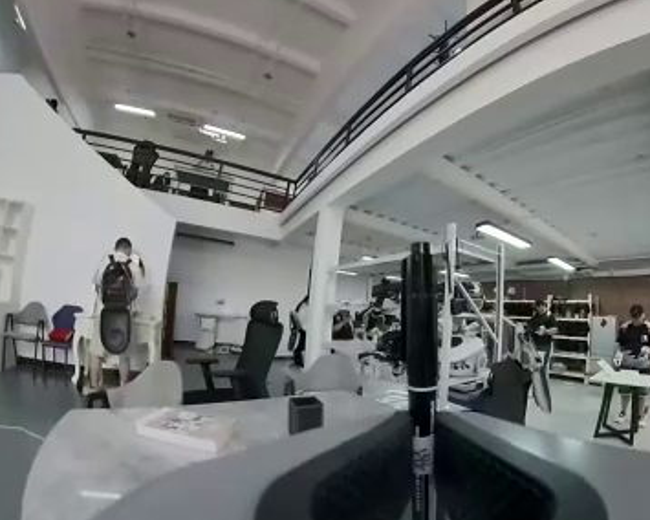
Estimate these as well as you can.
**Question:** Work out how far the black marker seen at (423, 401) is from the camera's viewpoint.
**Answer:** I'd say 9.2 cm.

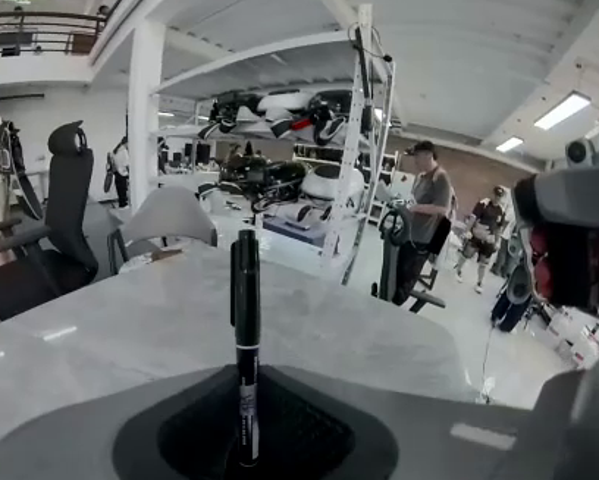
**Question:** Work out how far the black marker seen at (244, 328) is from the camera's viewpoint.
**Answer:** I'd say 9.7 cm.

